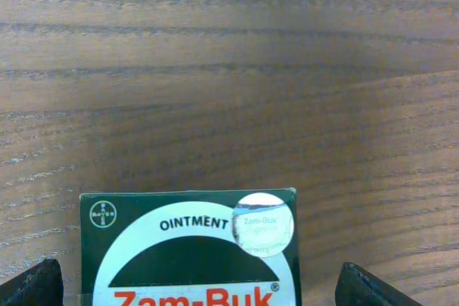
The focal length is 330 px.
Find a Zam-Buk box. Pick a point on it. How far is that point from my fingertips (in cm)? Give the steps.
Where the fingertips would meet: at (197, 288), depth: about 9.5 cm
Zam-Buk box: at (192, 291), depth: about 8.6 cm
Forward = object depth - fingertip depth = 8.6 - 9.5 = -0.9 cm
Right of the fingertips: about -0.2 cm
Down from the fingertips: about -0.2 cm
Straight-line distance = sqrt(forward^2 + right^2 + down^2) = sqrt((-0.9)^2 + (-0.2)^2 + (-0.2)^2) = 0.9 cm
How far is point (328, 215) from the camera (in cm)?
11.8
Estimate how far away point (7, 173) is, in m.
0.115
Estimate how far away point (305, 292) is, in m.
0.115
